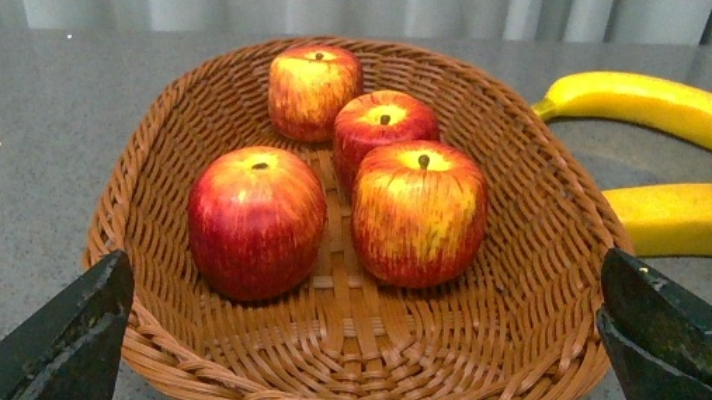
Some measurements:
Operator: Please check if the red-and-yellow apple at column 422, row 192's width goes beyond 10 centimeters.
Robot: No
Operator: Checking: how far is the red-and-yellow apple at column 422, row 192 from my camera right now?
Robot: Depth: 26.0 centimeters.
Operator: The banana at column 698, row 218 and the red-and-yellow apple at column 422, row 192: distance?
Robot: roughly 18.8 centimeters
